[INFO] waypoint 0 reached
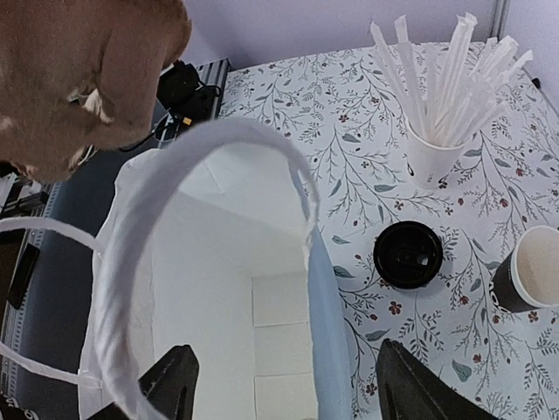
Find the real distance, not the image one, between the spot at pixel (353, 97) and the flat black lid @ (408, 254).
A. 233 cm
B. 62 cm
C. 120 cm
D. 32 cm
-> D. 32 cm
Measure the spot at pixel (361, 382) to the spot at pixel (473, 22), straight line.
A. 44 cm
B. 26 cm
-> A. 44 cm
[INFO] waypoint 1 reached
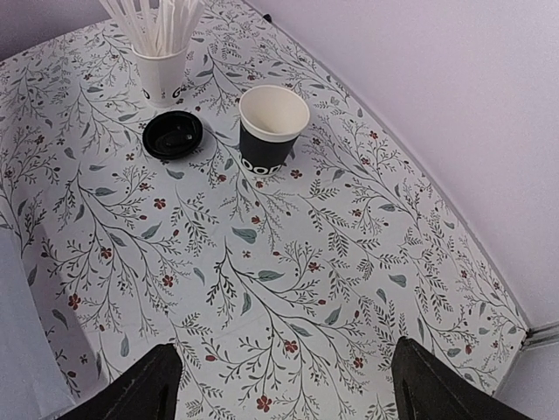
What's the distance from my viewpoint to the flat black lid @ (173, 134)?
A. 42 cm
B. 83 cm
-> A. 42 cm
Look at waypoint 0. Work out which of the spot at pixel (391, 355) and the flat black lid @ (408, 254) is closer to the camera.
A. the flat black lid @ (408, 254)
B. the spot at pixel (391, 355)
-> B. the spot at pixel (391, 355)
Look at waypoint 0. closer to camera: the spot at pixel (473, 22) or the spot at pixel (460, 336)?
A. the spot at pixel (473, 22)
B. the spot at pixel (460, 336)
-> A. the spot at pixel (473, 22)
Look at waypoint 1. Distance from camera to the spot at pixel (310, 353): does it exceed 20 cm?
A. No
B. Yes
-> B. Yes
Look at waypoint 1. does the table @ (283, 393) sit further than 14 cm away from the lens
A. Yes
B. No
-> A. Yes
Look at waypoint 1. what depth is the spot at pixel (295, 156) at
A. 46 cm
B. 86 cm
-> A. 46 cm
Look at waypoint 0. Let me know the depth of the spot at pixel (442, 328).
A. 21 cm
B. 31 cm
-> B. 31 cm
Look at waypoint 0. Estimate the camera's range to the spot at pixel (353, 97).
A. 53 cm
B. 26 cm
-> A. 53 cm
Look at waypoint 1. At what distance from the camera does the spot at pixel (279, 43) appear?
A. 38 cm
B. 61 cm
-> B. 61 cm
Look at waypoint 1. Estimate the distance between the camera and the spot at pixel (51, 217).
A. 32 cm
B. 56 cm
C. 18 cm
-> A. 32 cm
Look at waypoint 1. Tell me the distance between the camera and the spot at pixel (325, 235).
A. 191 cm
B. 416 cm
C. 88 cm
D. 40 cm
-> D. 40 cm
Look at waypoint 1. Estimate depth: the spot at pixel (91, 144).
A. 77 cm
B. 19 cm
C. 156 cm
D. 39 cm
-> D. 39 cm
